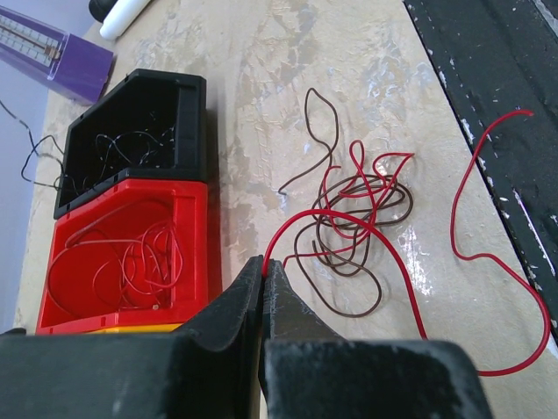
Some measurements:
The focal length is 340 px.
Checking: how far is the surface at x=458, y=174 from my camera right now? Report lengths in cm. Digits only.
20.8
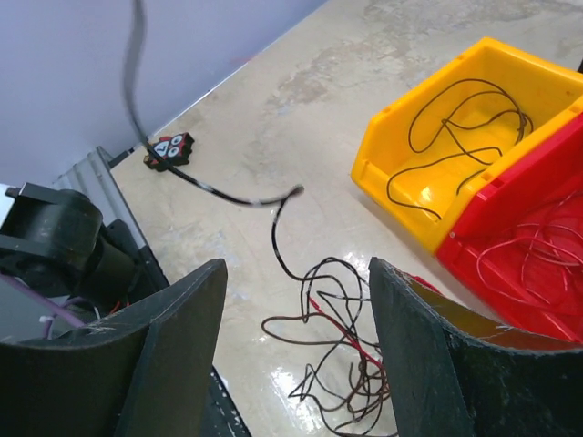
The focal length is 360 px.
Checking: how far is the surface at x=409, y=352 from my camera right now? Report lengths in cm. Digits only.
9.4
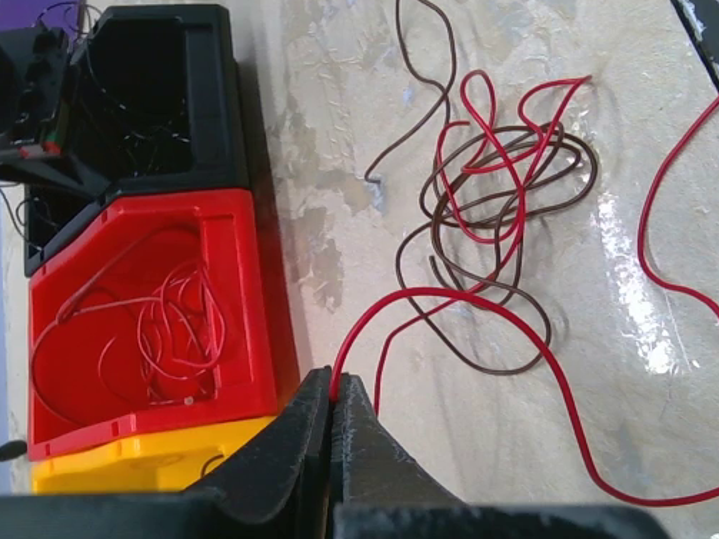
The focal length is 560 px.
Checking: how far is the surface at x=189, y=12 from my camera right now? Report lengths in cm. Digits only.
33.1
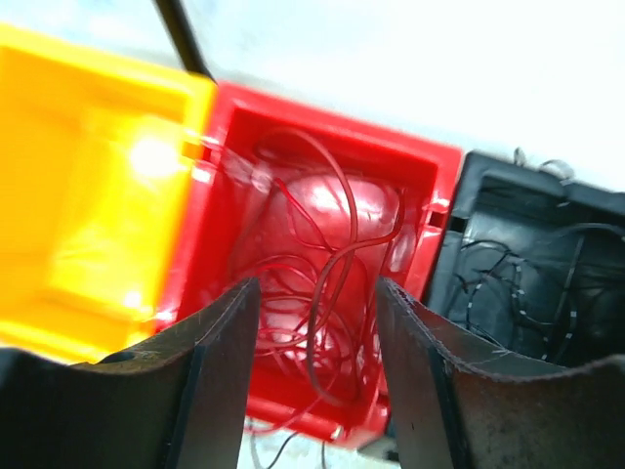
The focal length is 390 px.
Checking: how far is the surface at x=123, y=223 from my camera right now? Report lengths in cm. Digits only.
26.3
